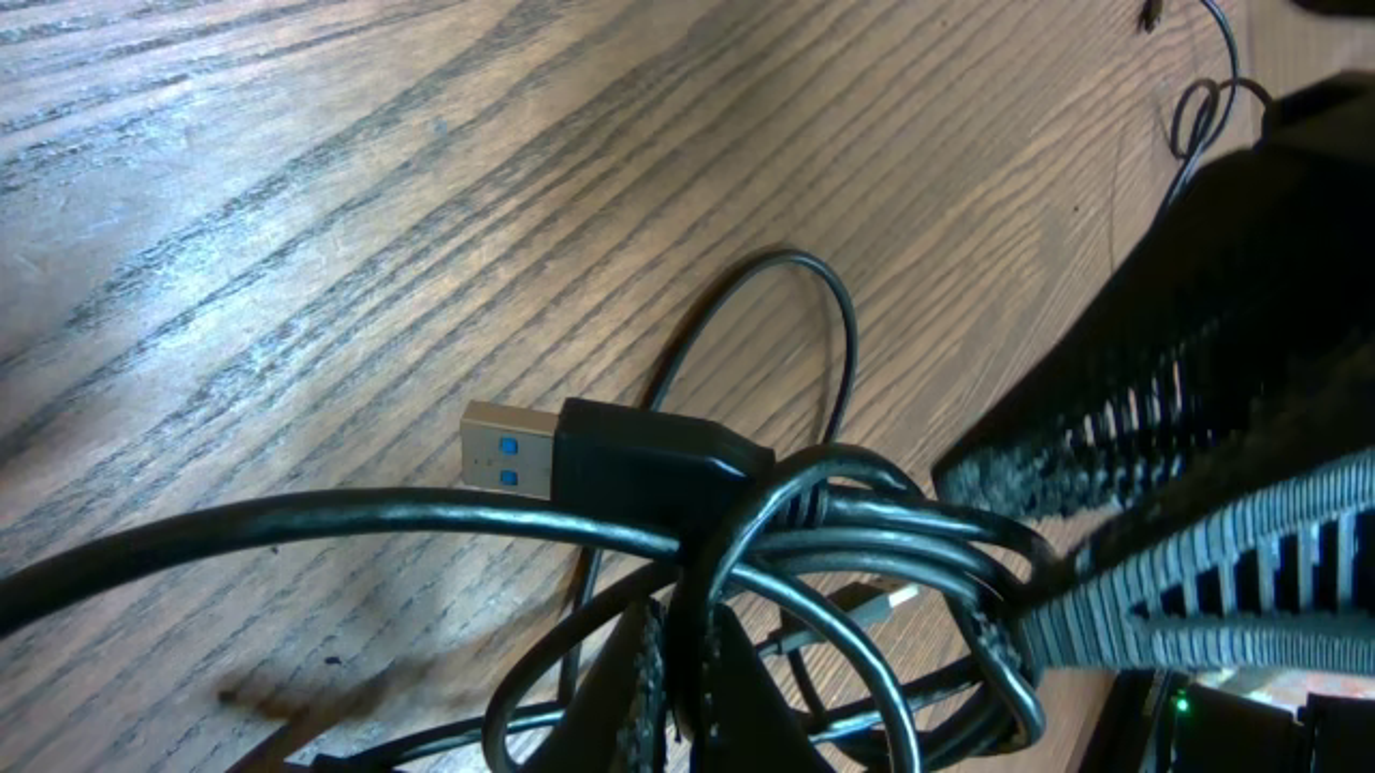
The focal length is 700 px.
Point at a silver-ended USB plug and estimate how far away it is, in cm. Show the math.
Position in the image: (508, 432)
Endpoints: (461, 442), (551, 456)
Span in the image = sqrt((551 - 461)^2 + (456 - 442)^2) = 91 px
Physical span: about 1.3 cm
Depth = focal length * physical span / span in the image = 700 * 1.3 / 91 = 10.0 cm
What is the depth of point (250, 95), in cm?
12.0
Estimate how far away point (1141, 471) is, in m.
0.129
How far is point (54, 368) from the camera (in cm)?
10.5
